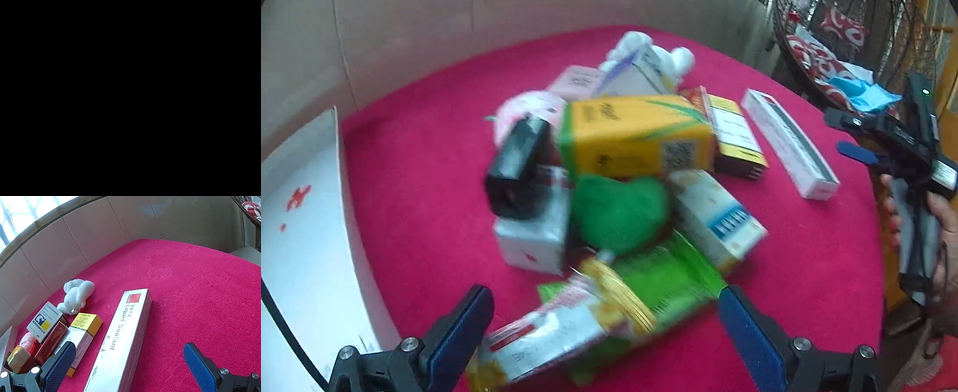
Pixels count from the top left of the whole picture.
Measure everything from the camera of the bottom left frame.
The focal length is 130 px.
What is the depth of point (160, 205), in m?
0.476
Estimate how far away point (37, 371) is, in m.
0.062
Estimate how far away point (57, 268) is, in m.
0.431
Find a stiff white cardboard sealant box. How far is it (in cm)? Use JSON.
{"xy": [120, 345], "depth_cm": 15.3}
